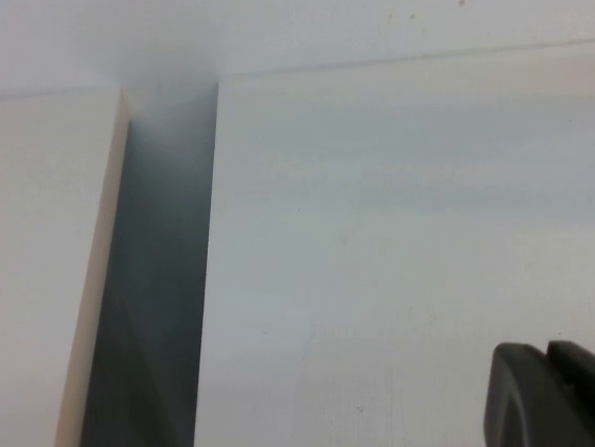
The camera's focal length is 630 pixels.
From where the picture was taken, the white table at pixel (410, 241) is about 37.4 cm away.
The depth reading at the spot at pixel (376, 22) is 56.8 cm.
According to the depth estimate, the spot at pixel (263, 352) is 31.9 cm from the camera.
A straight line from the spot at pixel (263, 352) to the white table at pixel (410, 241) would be 11.5 cm long.
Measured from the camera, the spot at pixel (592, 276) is 33.8 cm away.
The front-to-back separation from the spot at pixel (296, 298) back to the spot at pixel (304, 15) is 21.3 cm.
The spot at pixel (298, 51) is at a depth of 57.8 cm.
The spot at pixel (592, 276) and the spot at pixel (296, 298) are 15.7 cm apart.
